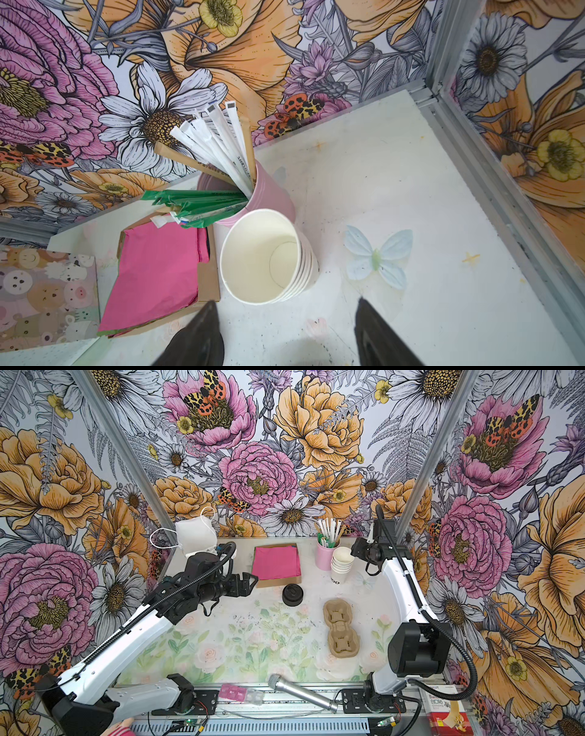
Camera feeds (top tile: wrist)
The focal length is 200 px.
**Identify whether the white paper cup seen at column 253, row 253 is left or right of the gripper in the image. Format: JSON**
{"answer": "left"}

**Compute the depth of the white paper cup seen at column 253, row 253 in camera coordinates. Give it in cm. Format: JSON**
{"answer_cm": 27.1}

